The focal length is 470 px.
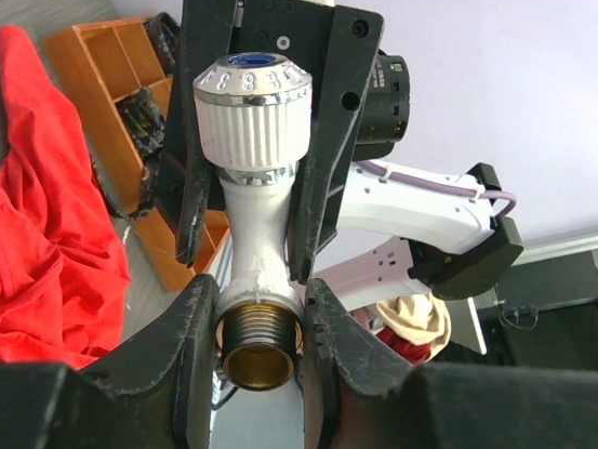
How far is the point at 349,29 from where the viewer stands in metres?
0.19

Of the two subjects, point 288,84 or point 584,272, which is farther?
point 584,272

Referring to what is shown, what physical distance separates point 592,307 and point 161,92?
15.292 ft

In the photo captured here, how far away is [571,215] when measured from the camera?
2.965 feet

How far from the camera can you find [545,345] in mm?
4191

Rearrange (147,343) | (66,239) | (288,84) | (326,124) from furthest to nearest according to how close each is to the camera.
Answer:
(66,239)
(326,124)
(288,84)
(147,343)

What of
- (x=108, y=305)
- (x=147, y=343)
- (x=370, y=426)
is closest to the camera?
(x=370, y=426)

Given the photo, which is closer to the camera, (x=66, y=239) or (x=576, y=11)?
(x=66, y=239)

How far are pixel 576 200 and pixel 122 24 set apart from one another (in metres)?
0.82

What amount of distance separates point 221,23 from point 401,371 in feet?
0.52

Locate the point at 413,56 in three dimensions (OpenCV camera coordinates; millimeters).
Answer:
(178, -262, 751)

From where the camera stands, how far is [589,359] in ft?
13.20

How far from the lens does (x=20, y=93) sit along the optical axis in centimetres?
42.6

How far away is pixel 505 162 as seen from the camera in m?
0.85

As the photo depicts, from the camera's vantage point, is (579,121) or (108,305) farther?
(579,121)

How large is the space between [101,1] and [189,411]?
2.359 ft

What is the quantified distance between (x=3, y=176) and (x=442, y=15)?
2.058ft

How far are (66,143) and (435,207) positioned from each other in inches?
14.19

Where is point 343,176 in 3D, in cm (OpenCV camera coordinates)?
(1.9, -2.1, 21.3)

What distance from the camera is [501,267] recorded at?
45.5 centimetres

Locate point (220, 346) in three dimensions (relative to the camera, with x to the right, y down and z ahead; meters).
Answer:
(-0.022, 0.034, 0.128)

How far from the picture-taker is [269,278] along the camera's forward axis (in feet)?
0.46

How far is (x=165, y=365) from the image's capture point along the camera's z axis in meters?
0.07
